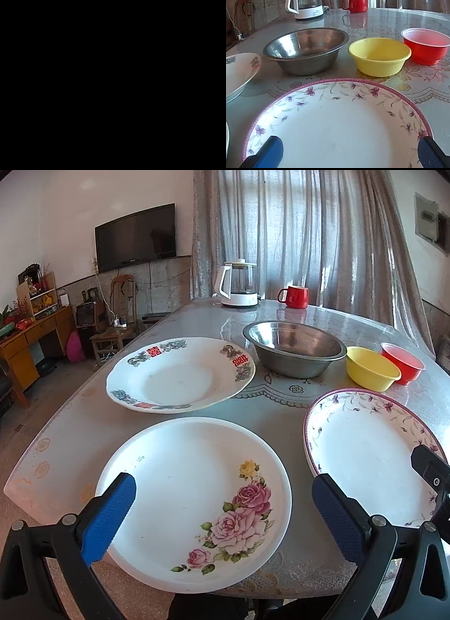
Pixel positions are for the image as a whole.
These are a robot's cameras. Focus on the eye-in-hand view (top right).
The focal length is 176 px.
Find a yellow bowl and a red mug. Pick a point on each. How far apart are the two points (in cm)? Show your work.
Yellow bowl: at (379, 56), depth ~ 35.4 cm
Red mug: at (357, 2), depth ~ 72.5 cm
Gap across the image ~ 31.8 cm
Depth gap = 72.5 - 35.4 = 37.1 cm
Straight-line distance = sqrt(gap across the image**2 + depth gap**2) = sqrt(31.8**2 + 37.1**2) = 48.9 cm
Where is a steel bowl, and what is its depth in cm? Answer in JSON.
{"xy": [307, 50], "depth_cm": 37.7}
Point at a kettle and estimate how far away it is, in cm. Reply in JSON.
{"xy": [306, 1], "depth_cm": 66.9}
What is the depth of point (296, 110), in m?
0.232
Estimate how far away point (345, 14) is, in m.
0.731
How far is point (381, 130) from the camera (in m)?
0.204
